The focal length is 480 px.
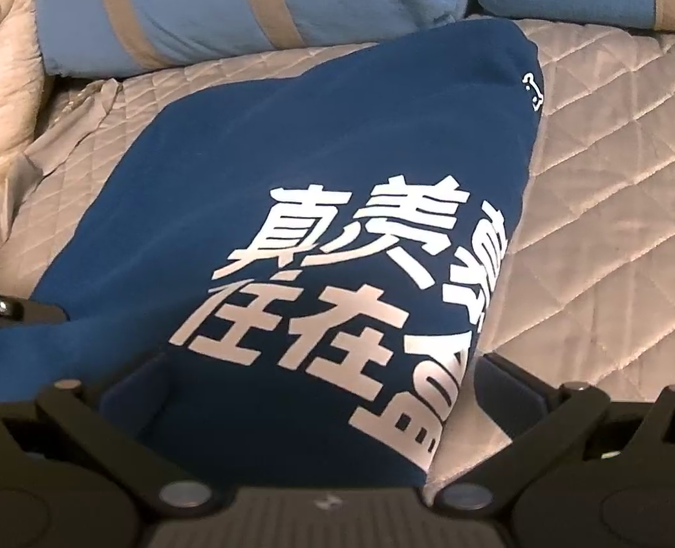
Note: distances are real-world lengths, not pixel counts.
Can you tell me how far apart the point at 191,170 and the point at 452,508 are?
0.224 m

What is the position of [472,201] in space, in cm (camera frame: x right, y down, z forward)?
(5.6, -2.9, 19.0)

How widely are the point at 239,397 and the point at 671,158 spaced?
0.258 metres

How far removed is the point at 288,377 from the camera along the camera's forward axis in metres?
0.127

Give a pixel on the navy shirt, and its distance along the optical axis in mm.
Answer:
(315, 205), 186 mm

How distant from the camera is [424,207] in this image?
185 mm

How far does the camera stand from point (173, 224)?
8.45 inches

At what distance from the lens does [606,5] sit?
0.291 metres

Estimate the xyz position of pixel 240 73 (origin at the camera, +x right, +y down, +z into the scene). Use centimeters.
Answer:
(-10.2, -21.1, 46.9)

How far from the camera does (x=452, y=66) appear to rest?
0.243 meters

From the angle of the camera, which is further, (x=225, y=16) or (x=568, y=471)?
(x=225, y=16)

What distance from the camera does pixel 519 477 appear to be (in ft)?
0.206

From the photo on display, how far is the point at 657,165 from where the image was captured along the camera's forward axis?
22.2cm

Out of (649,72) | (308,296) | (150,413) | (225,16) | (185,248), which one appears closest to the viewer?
(150,413)

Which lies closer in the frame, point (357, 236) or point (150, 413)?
point (150, 413)

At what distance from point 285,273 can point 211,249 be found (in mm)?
48

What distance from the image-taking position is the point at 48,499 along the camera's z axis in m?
0.051

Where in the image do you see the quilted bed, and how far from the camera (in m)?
(671, 205), 0.204 m

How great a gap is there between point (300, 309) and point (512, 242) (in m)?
0.132
